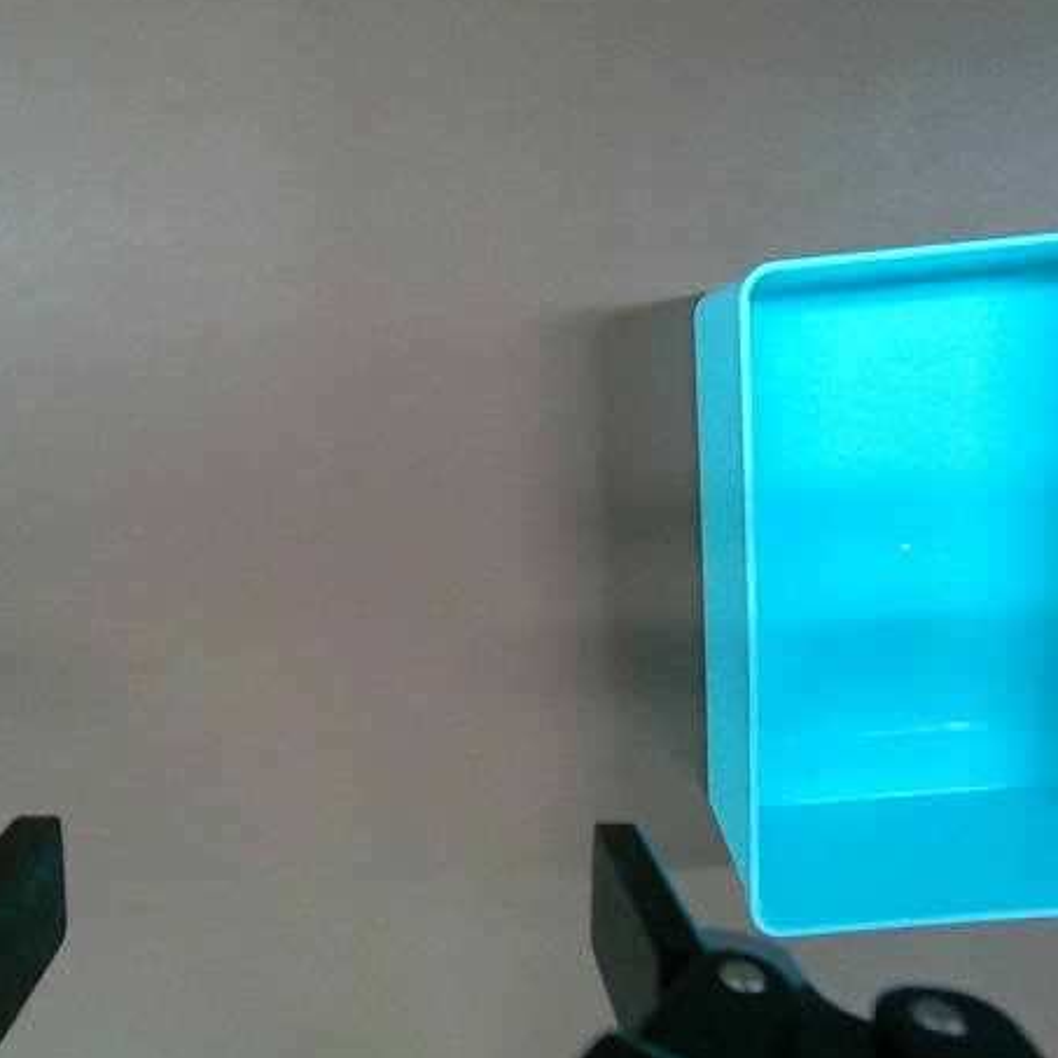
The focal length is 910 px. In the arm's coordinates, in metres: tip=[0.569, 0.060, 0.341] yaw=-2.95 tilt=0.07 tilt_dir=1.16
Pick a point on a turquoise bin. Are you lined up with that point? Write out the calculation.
Turquoise bin: pixel (916, 414)
Where the gripper would land: (396, 508)
Offset right in the picture: about 0.283 m
Offset up in the picture: about 0.049 m
Picture right, in the arm's axes = (cos(yaw), sin(yaw)) = (cos(-2.95), sin(-2.95)) = (-0.982, -0.190)
Picture up, in the arm's axes = (-sin(yaw), cos(yaw)) = (0.190, -0.982)
Move = offset right * picture right + offset up * picture up = 0.283 * (-0.982, -0.190) + 0.049 * (0.190, -0.982) = (-0.269, -0.102) m
New position = tip + move = (0.569, 0.060) + (-0.269, -0.102) = (0.300, -0.042) m
Length of the move = sqrt((-0.269)^2 + (-0.102)^2) = 0.288 m
Lined up (within 0.02 m)? 0.288 >= 0.02, so no
